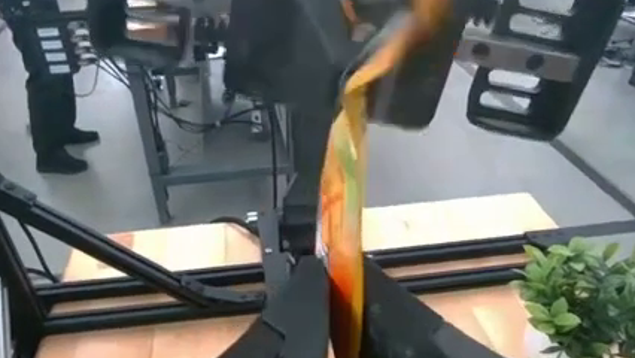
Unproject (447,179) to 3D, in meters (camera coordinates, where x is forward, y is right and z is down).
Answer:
(2.361, 0.615, 0.007)

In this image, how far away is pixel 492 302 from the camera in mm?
639

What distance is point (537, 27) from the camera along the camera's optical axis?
7.53 inches

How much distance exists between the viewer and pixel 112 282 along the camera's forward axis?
62.7cm

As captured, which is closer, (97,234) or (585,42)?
(585,42)

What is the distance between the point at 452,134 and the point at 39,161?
210.4 centimetres

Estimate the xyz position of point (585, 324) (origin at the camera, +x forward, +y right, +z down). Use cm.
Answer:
(48.0, 26.0, 14.2)

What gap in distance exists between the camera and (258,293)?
0.623 metres

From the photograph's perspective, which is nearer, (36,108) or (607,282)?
(607,282)

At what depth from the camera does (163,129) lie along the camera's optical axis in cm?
224.8

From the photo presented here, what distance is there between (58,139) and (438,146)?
73.59 inches

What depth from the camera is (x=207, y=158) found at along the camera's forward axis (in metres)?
2.052

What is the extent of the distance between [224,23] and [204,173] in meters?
1.835

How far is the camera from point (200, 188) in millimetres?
2116

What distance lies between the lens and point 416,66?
172mm

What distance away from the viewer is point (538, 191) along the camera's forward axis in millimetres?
2288

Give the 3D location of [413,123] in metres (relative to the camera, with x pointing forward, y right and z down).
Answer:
(0.183, 0.035, -0.020)

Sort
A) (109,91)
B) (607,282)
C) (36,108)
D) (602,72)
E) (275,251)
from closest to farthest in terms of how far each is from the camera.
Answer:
(607,282) → (275,251) → (36,108) → (109,91) → (602,72)

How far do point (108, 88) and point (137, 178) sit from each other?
3.617 feet

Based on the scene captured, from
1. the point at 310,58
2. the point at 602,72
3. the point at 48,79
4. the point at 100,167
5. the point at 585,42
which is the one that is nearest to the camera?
the point at 310,58

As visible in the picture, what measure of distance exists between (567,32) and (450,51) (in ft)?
0.174

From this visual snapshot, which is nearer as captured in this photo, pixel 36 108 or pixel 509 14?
pixel 509 14

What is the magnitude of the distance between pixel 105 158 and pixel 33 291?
1.926 m
